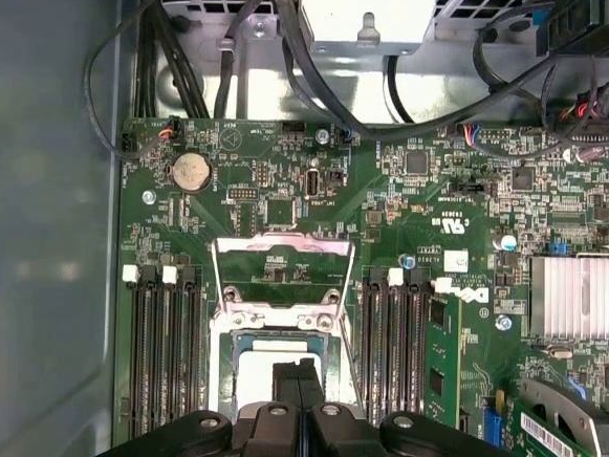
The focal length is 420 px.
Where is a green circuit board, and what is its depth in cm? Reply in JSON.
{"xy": [426, 200], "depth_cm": 22.6}
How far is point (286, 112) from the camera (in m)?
0.243
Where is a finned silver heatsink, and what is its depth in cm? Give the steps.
Pixel: (570, 286)
Edges: (569, 258), (569, 339)
Apparent span = 339 - 258 = 81 px
True span ≈ 4.2 cm
Depth = focal length * true span / apparent span = 420 * 4.2 / 81 = 21.8 cm
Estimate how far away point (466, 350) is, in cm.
22.4
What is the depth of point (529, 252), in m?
0.224
